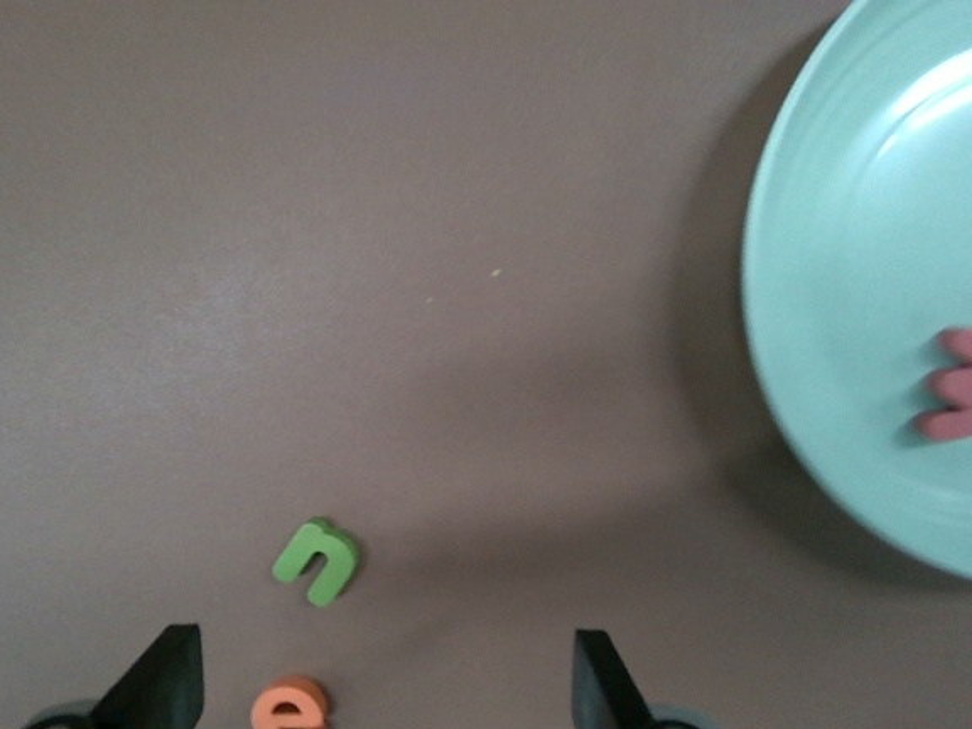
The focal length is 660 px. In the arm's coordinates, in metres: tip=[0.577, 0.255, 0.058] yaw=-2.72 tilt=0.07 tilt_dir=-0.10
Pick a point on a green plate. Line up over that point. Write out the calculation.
Green plate: at (858, 243)
Spot straight below the gripper: (414, 564)
Offset right in the picture ≈ 0.142 m
Offset up in the picture ≈ 0.106 m
Picture right, in the arm's axes = (cos(yaw), sin(yaw)) = (cos(-2.72), sin(-2.72)) = (-0.912, -0.409)
Picture up, in the arm's axes = (-sin(yaw), cos(yaw)) = (0.409, -0.912)
Move = offset right × picture right + offset up × picture up = 0.142 × (-0.912, -0.409) + 0.106 × (0.409, -0.912) = (-0.086, -0.155) m
New position = tip + move = (0.577, 0.255) + (-0.086, -0.155) = (0.491, 0.100) m
Distance to move = √((-0.086)² + (-0.155)²) = 0.177 m
Lined up before moving (within 0.02 m)? 0.177 ≥ 0.02, so no
